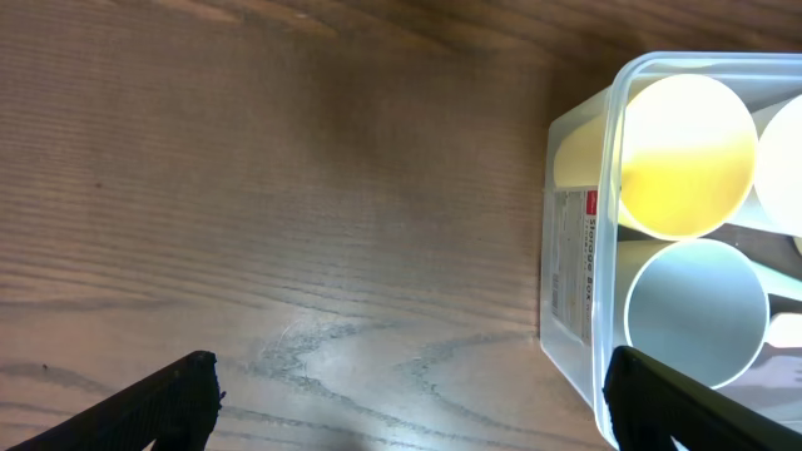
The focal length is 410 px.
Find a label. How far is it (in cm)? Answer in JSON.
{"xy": [572, 219], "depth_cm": 22.0}
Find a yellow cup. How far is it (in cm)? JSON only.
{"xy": [689, 144], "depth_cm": 21.8}
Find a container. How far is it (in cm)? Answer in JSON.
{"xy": [761, 75], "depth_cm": 18.9}
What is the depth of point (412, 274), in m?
0.274
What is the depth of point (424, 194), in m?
0.271
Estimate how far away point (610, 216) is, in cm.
17.9
